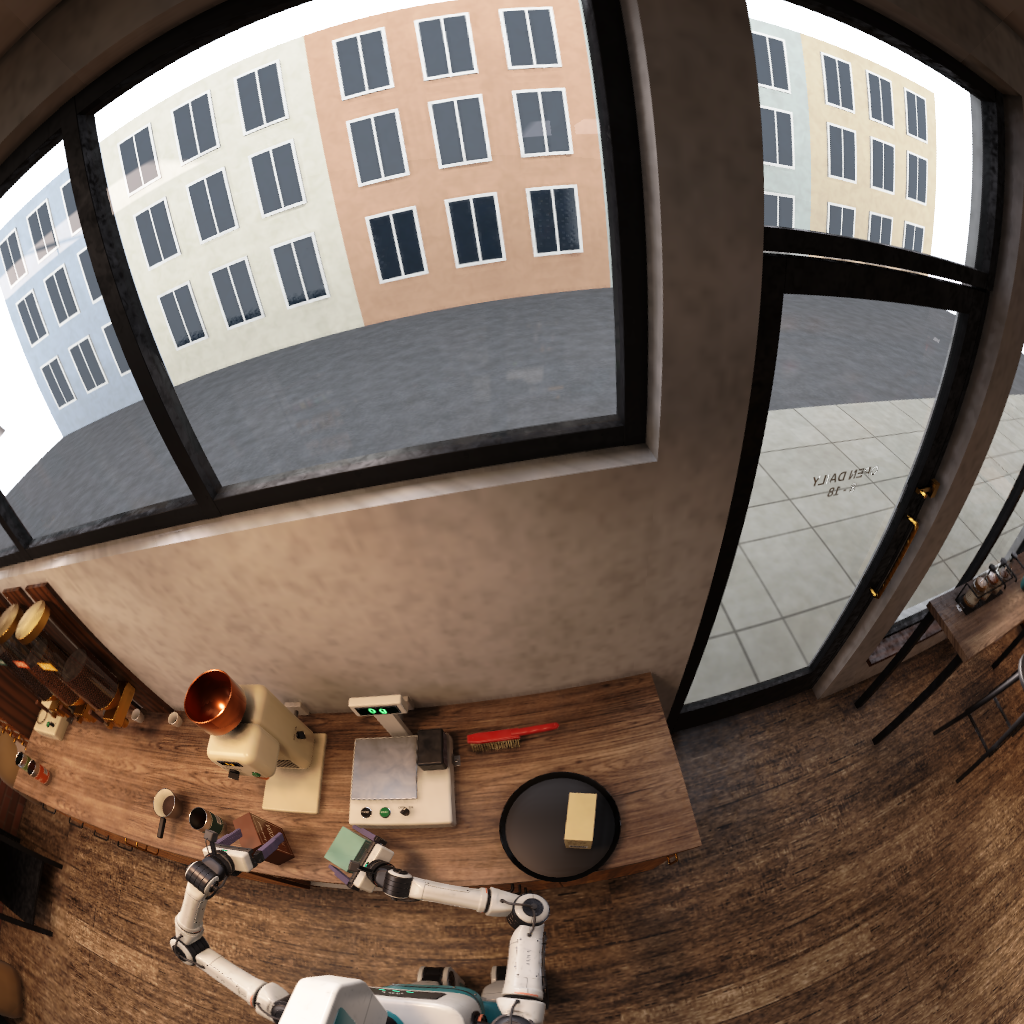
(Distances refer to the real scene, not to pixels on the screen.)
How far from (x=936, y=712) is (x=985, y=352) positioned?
2.163 meters

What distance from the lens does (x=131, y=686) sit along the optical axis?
1.262 meters

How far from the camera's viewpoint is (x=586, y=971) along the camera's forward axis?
1189mm

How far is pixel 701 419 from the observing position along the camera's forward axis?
83.1 cm

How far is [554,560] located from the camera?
3.386 ft

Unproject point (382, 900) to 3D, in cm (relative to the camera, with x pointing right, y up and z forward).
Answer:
(-60.4, -181.3, 151.3)

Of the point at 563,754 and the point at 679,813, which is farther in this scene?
the point at 563,754

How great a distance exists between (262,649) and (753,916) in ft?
7.423

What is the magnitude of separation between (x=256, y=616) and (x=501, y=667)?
0.720m

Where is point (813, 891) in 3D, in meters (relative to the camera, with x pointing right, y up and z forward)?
(1.373, -1.729, 1.219)

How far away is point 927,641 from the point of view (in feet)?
6.194

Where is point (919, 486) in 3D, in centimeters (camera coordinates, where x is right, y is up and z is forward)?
(142.3, 8.9, 113.5)

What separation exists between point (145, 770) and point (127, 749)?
183 mm

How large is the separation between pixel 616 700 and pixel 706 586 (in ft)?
1.611

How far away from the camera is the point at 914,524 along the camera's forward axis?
3.884ft

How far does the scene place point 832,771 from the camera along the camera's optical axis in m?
1.651

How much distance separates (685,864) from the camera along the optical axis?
4.952 ft

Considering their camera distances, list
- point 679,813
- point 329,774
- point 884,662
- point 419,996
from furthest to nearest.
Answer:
point 884,662 > point 329,774 > point 679,813 > point 419,996

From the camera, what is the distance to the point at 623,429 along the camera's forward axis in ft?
3.002

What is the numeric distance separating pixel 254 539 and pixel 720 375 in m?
1.034

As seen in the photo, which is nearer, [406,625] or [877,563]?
[406,625]

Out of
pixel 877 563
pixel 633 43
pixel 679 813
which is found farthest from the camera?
pixel 877 563
